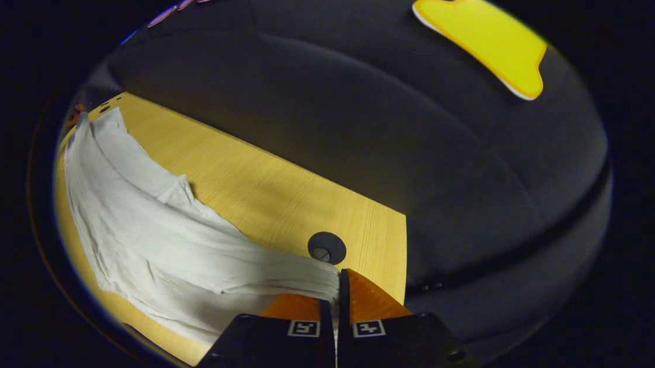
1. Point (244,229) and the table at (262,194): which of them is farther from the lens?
table at (262,194)
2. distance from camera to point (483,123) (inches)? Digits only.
6.1
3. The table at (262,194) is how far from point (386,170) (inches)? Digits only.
7.9
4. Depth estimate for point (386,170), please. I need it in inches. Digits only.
11.2
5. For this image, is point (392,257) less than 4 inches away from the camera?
no
